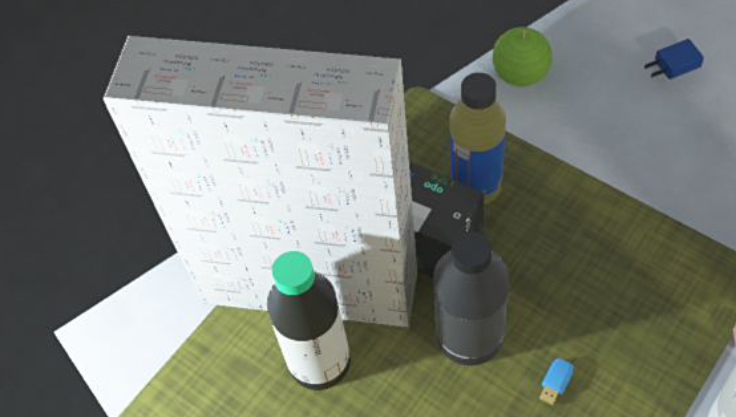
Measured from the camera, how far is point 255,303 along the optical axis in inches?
35.01

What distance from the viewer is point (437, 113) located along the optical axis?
1.003m

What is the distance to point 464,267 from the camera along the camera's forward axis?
0.739 meters

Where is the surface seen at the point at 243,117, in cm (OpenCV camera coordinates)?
(-8.1, -5.9, 64.8)

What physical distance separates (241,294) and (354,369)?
12.0cm

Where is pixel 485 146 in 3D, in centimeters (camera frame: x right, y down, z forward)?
(10.3, -5.4, 86.2)

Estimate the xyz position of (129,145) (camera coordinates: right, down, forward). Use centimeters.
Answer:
(-16.7, -4.4, 70.1)

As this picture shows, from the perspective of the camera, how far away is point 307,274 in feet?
2.373

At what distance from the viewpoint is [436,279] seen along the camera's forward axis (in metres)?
0.779

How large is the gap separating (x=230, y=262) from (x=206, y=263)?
2.3cm

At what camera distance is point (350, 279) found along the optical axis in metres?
0.818

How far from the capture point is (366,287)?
2.709 ft

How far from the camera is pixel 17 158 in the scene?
2198 mm

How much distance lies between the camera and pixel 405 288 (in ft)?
2.710
